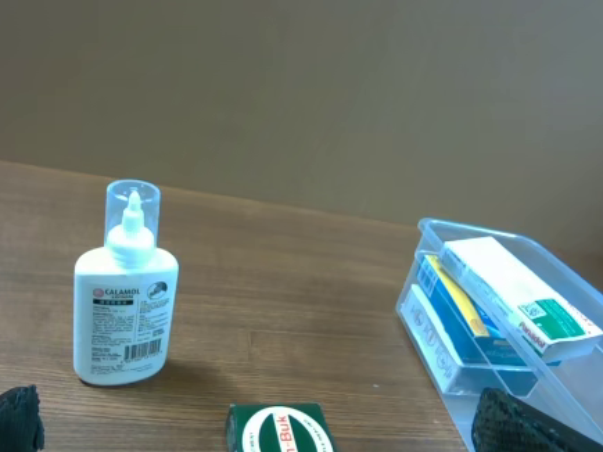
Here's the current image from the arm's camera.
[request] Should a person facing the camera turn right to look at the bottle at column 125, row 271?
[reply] yes
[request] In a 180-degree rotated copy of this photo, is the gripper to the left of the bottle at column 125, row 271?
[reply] yes
